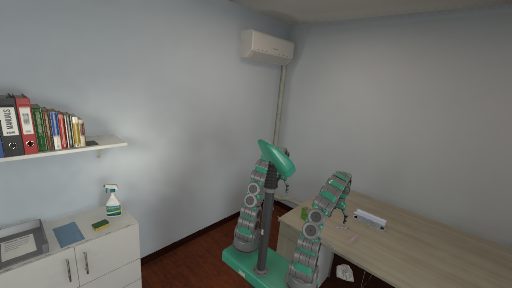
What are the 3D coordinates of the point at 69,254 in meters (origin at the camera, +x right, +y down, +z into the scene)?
(-1.192, 0.706, 1.484)

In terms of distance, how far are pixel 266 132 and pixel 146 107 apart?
1.761 meters

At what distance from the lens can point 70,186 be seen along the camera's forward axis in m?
1.768

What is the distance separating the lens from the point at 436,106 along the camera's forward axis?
88.34 inches

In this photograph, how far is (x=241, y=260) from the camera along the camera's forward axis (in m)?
1.424

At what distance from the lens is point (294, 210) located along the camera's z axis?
2239mm

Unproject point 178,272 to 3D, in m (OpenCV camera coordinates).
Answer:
(-0.783, 1.298, 2.344)

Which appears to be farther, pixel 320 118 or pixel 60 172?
pixel 320 118

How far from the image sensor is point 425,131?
232.9cm

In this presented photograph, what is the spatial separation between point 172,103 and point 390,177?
2.458 m

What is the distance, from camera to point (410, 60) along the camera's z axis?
91.80 inches

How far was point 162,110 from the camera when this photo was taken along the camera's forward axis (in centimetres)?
215.7

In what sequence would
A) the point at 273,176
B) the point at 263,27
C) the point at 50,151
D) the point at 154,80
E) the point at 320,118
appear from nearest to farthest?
the point at 273,176 < the point at 50,151 < the point at 154,80 < the point at 263,27 < the point at 320,118

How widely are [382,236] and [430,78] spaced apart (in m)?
1.570

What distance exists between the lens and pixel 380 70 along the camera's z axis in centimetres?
252.3

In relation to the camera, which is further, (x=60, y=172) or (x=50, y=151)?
(x=60, y=172)

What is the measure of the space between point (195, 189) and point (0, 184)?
1.537m

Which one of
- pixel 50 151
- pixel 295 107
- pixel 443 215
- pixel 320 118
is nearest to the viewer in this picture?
pixel 50 151

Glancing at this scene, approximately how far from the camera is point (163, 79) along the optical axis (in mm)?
2094

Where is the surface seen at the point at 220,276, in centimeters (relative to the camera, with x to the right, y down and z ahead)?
(-35.8, 133.7, 234.3)

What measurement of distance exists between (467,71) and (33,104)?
334.0 cm

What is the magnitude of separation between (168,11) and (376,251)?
2.576m
